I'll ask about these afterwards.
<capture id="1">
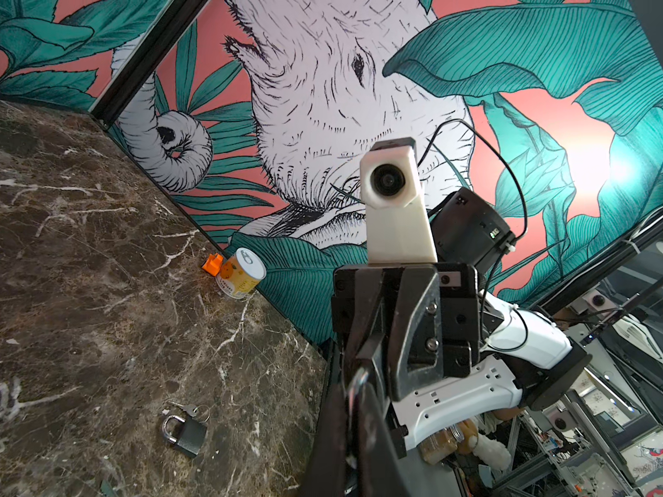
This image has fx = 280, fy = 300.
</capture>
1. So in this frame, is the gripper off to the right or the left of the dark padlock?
right
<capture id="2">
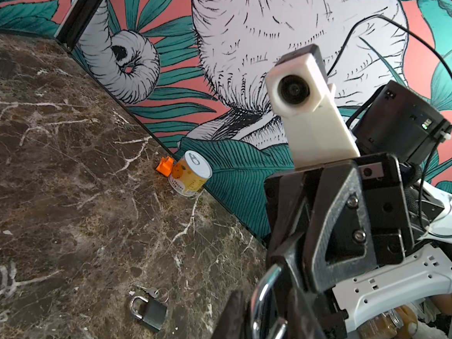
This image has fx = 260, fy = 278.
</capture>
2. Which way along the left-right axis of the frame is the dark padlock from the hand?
left
